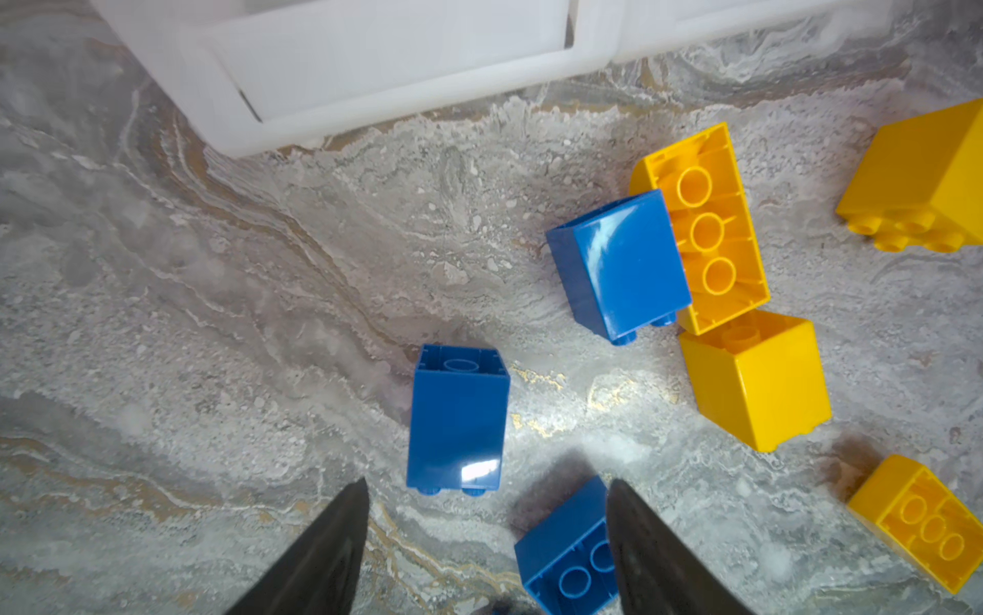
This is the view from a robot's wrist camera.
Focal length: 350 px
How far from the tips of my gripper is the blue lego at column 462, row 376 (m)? 0.035 m.
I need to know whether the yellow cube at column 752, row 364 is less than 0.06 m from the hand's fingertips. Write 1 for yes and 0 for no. 0
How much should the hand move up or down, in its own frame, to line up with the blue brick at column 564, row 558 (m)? Down: 0.064 m.
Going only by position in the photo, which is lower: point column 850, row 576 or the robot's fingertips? Point column 850, row 576.
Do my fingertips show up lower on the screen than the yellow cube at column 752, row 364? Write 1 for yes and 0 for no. 1.
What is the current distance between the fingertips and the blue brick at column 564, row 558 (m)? 0.074 m.
